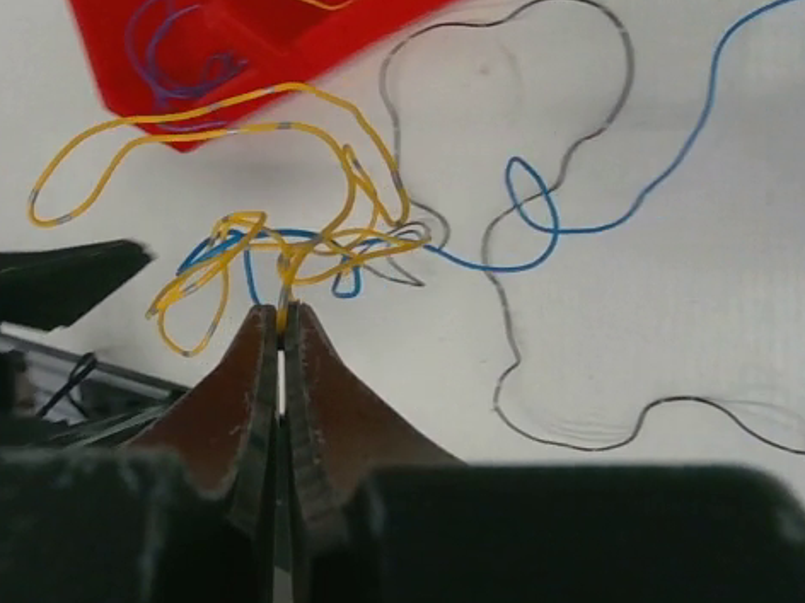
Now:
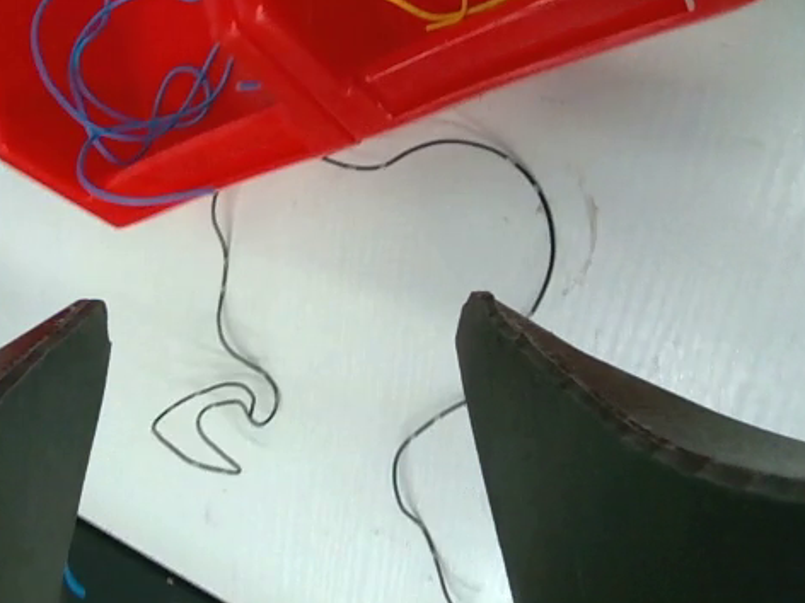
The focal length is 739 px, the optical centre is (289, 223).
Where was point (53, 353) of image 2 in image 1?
on the gripper
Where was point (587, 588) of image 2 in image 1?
on the gripper
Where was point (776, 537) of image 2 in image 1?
on the gripper
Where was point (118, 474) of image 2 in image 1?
hidden
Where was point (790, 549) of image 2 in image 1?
on the gripper
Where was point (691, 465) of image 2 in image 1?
on the gripper
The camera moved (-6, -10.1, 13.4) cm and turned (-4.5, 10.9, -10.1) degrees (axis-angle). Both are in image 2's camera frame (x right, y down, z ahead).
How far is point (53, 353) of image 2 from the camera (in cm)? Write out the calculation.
In image 1: it moves with the camera, so can't triangulate
Depth ~ 11.5 cm
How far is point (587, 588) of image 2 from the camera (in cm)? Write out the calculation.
In image 1: it moves with the camera, so can't triangulate
Depth ~ 8.8 cm
